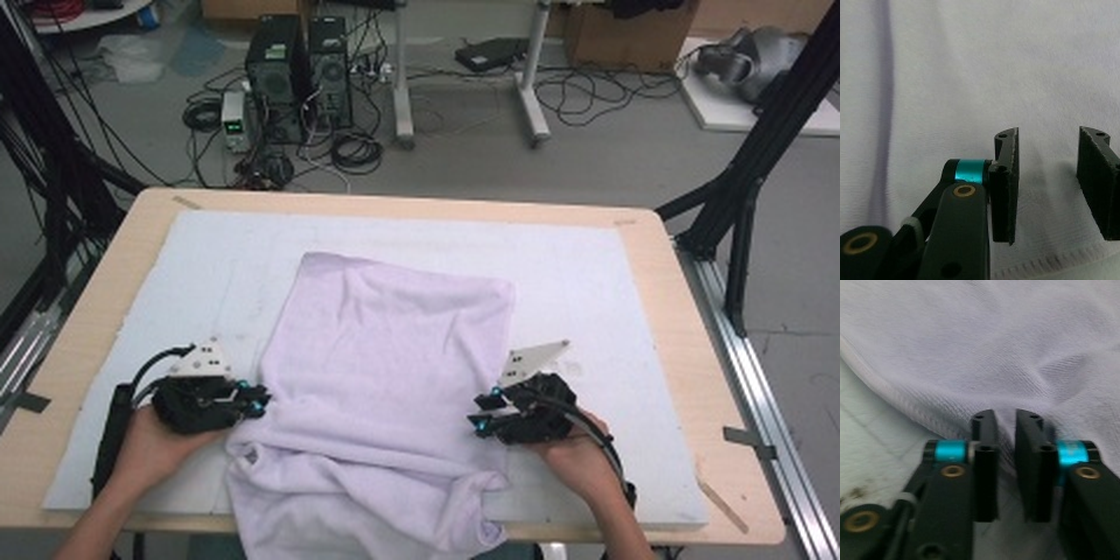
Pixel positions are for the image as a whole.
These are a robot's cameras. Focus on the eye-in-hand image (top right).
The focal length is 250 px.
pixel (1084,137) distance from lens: 10.0 cm
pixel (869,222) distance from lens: 14.6 cm
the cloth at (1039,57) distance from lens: 17.5 cm
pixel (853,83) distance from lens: 18.6 cm
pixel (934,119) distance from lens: 17.2 cm
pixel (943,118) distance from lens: 17.1 cm
